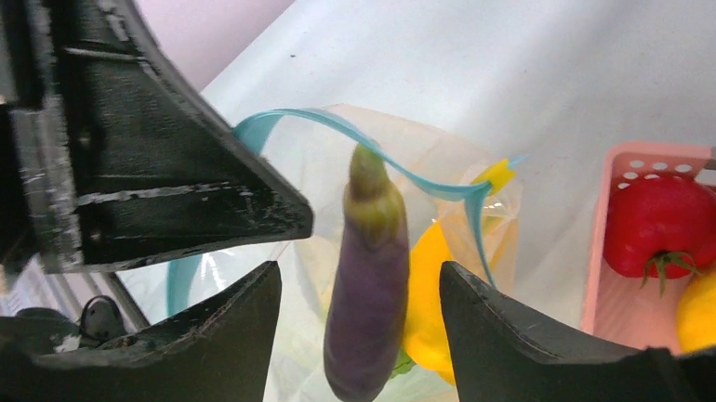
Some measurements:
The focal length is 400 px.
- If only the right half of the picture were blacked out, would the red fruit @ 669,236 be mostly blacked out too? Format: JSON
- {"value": "yes"}
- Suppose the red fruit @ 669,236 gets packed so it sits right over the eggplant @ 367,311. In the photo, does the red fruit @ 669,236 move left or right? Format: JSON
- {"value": "left"}
